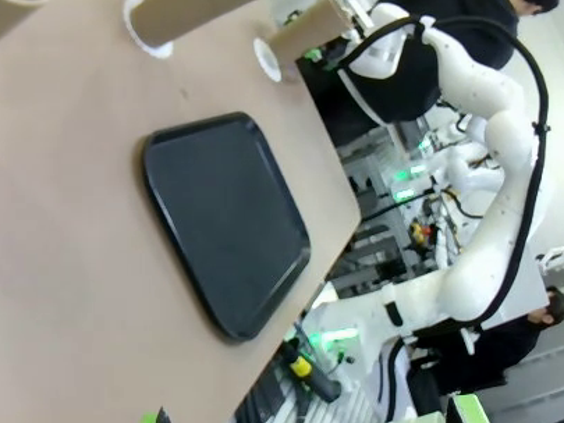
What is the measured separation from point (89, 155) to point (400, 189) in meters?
2.345

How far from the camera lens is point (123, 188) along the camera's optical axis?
0.495 metres

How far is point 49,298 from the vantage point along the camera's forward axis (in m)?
0.368

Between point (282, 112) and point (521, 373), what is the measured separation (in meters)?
4.030

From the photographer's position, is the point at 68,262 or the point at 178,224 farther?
the point at 178,224

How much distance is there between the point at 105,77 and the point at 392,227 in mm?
2302

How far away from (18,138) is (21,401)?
8.53 inches

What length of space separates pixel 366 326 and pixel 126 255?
71.5cm

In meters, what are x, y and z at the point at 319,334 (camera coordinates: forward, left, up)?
(1.088, -0.082, -0.269)

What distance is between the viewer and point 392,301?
1058mm

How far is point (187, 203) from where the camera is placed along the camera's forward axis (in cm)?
58.6

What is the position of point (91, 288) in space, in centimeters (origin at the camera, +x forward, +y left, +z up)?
(41.1, 16.3, -6.5)

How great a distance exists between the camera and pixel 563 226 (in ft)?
16.644

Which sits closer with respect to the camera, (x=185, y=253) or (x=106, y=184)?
(x=106, y=184)

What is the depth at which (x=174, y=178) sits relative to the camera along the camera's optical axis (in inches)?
22.70

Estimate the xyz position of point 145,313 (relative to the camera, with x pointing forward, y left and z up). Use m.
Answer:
(0.460, 0.129, -0.095)

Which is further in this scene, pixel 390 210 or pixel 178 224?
pixel 390 210

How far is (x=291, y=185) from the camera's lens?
88.5 cm

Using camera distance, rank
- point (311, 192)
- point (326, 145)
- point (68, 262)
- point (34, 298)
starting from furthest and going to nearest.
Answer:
point (326, 145), point (311, 192), point (68, 262), point (34, 298)

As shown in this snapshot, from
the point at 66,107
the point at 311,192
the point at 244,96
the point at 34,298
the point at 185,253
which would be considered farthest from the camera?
the point at 311,192

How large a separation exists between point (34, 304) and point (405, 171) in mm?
2647

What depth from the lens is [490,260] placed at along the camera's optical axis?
96.4 centimetres

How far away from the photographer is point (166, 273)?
0.511 m
